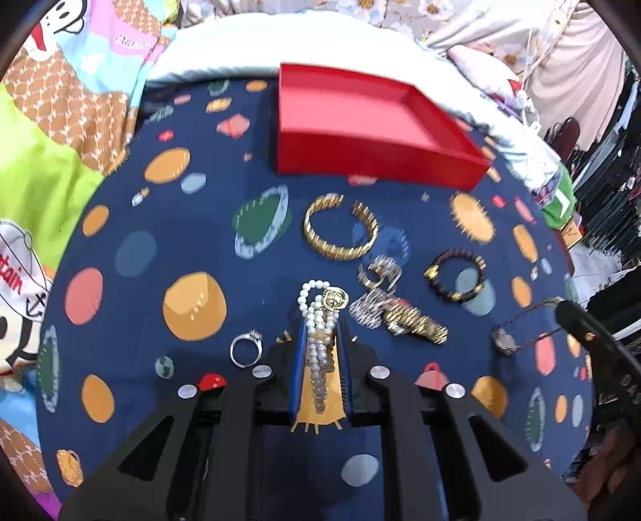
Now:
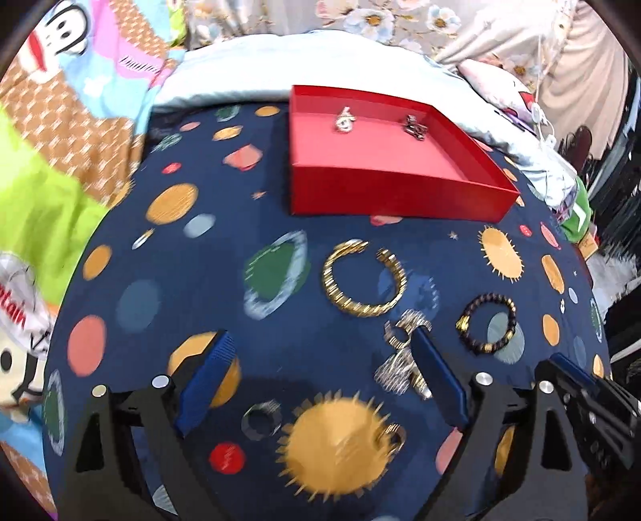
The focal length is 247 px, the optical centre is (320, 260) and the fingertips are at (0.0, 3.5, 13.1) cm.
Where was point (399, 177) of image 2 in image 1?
[376, 143]
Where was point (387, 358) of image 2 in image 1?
[360, 295]
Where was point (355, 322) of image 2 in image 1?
[331, 264]
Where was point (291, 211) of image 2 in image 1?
[277, 169]
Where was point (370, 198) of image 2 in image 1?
[349, 161]
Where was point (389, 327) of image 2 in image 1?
[362, 269]
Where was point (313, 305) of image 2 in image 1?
[294, 249]
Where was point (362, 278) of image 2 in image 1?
[338, 226]
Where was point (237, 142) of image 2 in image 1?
[228, 113]
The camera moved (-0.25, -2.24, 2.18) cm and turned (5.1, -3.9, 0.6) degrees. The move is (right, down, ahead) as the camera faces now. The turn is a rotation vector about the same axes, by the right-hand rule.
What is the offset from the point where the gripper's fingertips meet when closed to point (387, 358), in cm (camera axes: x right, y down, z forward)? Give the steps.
Match in image 1: (360, 295)
Lens distortion: too large to triangulate
Depth by eye ≈ 14.6 cm
Right of the camera ≈ 4.3 cm
Down from the camera ≈ 6.3 cm
Offset = (right, down, depth) − fingertips = (4.3, 6.3, 14.6) − (0.0, 3.5, 13.1) = (4.3, 2.8, 1.5) cm
Between the fingers? no
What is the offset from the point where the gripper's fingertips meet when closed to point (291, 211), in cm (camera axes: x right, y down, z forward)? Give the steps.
Match in image 1: (277, 169)
Lens distortion: too large to triangulate
Depth by eye ≈ 19.8 cm
Right of the camera ≈ -2.4 cm
Down from the camera ≈ -4.1 cm
Offset = (right, down, depth) − fingertips = (-2.4, -4.1, 19.8) − (0.0, 3.5, 13.1) = (-2.4, -7.6, 6.7) cm
Between the fingers? no
